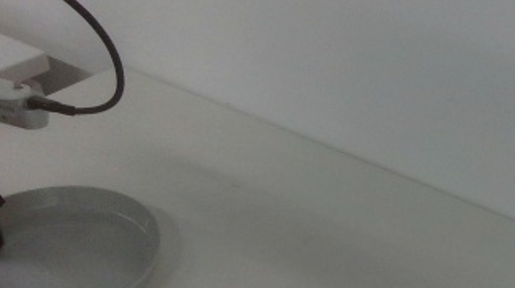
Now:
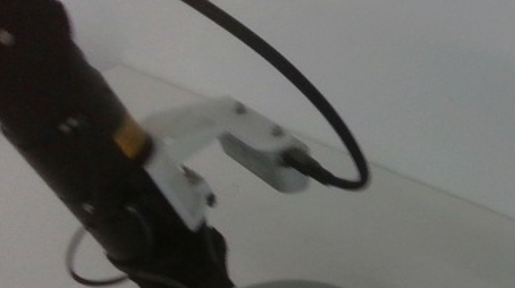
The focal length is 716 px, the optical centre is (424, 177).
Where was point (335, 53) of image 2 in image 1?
[333, 53]
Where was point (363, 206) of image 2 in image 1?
[364, 208]
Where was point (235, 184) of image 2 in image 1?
[234, 184]
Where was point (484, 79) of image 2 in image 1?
[482, 80]
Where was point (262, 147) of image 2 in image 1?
moved
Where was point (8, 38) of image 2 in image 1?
moved
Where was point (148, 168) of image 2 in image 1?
moved
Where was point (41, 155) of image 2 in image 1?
moved
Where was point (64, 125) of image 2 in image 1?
moved
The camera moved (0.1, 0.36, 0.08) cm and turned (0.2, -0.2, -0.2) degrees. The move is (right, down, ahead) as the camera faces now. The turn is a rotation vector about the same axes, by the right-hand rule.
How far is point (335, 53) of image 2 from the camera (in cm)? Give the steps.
Match in image 1: (333, 53)
Lens distortion: small
Without the rotation = (333, 53) rotated by (-0.2, 0.2, 0.2) degrees = (336, 55)
Shift in y = 55 - 53 = 2 px, too small to triangulate
Estimated depth ≈ 74.7 cm
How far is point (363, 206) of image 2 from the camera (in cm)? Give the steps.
Match in image 1: (364, 208)
Lens distortion: small
Without the rotation = (364, 208) rotated by (-0.2, 0.2, 0.2) degrees = (366, 210)
Shift in y = 210 - 206 = 4 px, too small to triangulate
Estimated depth ≈ 69.1 cm
